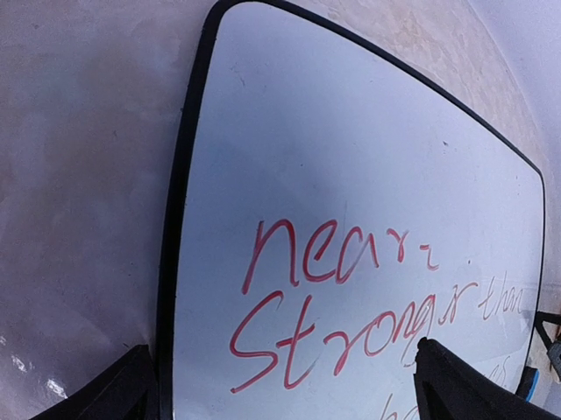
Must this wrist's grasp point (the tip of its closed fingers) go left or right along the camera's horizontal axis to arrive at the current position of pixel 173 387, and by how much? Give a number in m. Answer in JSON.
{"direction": "left", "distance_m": 0.041}

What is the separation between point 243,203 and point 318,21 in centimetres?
10.1

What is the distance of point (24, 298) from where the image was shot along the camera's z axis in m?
0.076

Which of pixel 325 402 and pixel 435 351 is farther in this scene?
pixel 325 402

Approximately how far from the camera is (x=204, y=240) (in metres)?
0.105

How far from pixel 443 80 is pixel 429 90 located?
1.12 inches

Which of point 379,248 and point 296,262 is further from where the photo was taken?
point 379,248

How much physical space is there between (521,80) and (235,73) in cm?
40.3

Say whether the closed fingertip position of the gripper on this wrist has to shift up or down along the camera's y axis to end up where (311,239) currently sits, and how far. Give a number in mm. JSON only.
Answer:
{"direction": "up", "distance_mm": 39}

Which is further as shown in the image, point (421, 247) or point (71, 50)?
point (421, 247)

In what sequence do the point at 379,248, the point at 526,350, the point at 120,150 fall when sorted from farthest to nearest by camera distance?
the point at 526,350 → the point at 379,248 → the point at 120,150

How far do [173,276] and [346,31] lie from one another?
145mm

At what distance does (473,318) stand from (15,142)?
0.921 ft

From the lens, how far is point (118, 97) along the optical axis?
9.4 cm

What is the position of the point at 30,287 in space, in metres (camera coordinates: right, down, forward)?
(-0.084, 0.026, 0.078)

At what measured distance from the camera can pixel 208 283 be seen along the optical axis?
10.4 cm

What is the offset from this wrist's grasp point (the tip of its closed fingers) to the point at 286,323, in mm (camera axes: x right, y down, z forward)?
(1, -6, 22)

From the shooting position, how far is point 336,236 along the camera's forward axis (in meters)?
0.130

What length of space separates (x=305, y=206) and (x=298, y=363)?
6.6cm

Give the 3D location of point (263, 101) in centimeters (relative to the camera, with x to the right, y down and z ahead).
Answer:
(-0.7, -4.3, 11.8)

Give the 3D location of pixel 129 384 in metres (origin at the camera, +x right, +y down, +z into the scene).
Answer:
(-0.046, 0.053, 0.076)

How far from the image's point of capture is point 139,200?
0.098 m

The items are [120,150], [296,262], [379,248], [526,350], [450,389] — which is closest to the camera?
[450,389]

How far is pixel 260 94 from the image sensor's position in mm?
117

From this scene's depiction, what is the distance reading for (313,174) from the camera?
0.412 ft

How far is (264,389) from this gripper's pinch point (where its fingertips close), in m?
0.029

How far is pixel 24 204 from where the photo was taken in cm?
7.8
